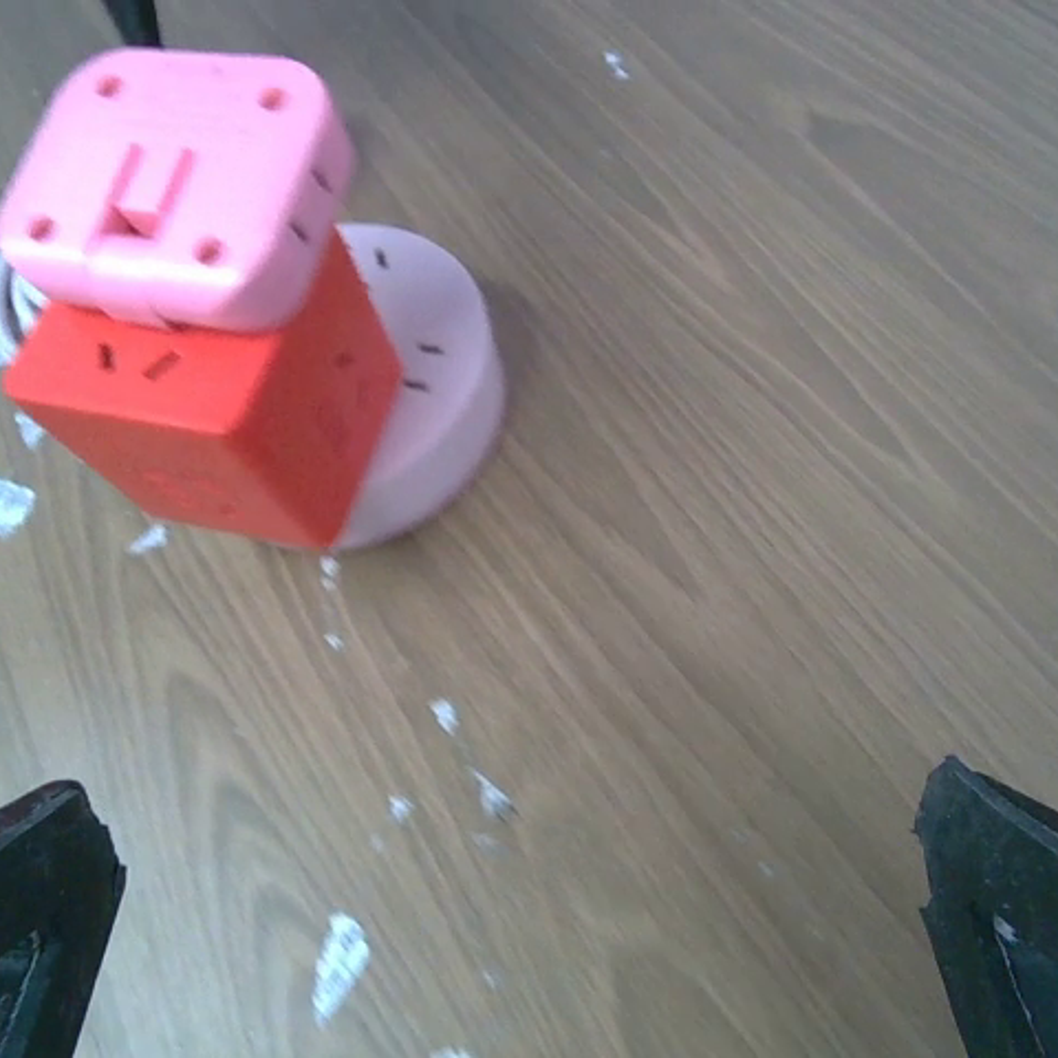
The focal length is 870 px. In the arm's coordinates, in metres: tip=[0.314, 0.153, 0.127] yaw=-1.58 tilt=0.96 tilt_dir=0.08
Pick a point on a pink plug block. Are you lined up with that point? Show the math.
Pink plug block: pixel (173, 197)
Going straight down, the gripper lands at: (584, 915)
Error right in the picture ≈ -0.068 m
Error up in the picture ≈ 0.122 m
Picture right, in the arm's axes = (cos(yaw), sin(yaw)) = (cos(-1.58), sin(-1.58)) = (-0.009, -1.000)
Picture up, in the arm's axes = (-sin(yaw), cos(yaw)) = (1.000, -0.009)
Move = error right × picture right + error up × picture up = -0.068 × (-0.009, -1.000) + 0.122 × (1.000, -0.009) = (0.123, 0.067) m
Target = tip + move = (0.314, 0.153) + (0.123, 0.067) = (0.437, 0.220) m
Distance to move = √(0.123² + 0.067²) = 0.140 m
Lined up (within 0.02 m)? 0.140 ≥ 0.02, so no
